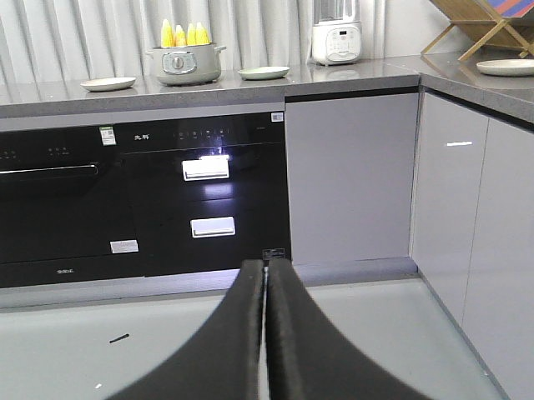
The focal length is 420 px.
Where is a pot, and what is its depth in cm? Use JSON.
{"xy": [184, 64], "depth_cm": 145.5}
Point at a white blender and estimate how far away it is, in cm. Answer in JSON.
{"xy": [336, 32], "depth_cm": 173.4}
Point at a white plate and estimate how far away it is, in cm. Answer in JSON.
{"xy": [106, 83], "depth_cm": 155.7}
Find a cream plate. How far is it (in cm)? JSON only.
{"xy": [516, 67], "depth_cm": 112.6}
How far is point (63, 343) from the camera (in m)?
1.508
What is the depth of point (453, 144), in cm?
120.7
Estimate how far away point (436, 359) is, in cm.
129.3
